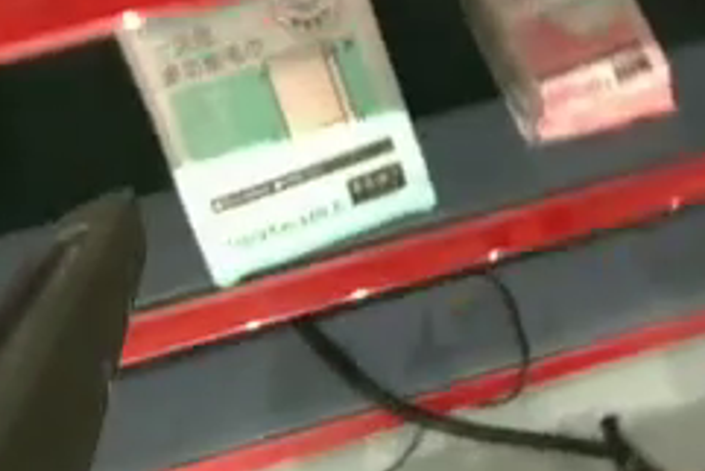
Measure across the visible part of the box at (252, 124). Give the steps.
Physical size ≈ 17.4 cm
Edges: (169, 156), (391, 73)
Size in the image = √((391 - 169)² + (156 - 73)²) = 237 px
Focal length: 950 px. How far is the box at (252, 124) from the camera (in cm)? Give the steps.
Depth = focal length × physical size / size in the image = 950 × 17.4 / 237 = 69.7 cm
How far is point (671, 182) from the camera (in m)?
0.790
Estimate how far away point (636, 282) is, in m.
1.171
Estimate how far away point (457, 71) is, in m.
0.790
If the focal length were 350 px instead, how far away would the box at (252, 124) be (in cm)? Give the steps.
Depth = focal length × physical size / size in the image = 350 × 17.4 / 237 = 25.7 cm
